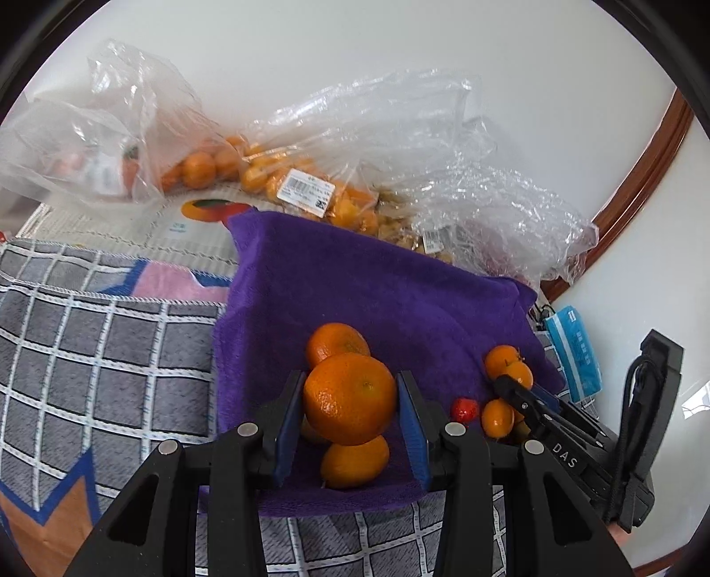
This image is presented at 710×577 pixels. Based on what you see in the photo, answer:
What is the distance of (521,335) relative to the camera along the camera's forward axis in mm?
299

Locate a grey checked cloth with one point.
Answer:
(89, 355)

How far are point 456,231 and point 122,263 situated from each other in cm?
33.6

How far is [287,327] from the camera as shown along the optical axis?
0.598 ft

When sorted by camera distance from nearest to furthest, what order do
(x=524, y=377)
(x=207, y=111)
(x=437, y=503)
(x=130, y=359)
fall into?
(x=130, y=359), (x=437, y=503), (x=524, y=377), (x=207, y=111)

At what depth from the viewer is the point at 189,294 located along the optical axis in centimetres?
16.9

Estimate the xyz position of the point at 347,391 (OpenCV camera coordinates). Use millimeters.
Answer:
(-1, 30, 96)

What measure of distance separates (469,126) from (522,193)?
13.7cm

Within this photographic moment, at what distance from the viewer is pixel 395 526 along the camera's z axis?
0.134 metres

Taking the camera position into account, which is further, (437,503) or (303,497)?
(437,503)

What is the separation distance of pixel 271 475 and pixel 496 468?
6.3 centimetres

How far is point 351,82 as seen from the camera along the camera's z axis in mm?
207

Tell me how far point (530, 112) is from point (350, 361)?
1.502 feet

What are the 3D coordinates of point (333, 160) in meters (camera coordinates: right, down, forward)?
(-0.018, -0.156, 0.255)

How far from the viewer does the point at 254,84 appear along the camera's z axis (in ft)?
0.760

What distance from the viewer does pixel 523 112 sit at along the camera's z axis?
0.894 feet

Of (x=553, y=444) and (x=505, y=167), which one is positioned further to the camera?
(x=505, y=167)

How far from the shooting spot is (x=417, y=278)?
0.274 metres
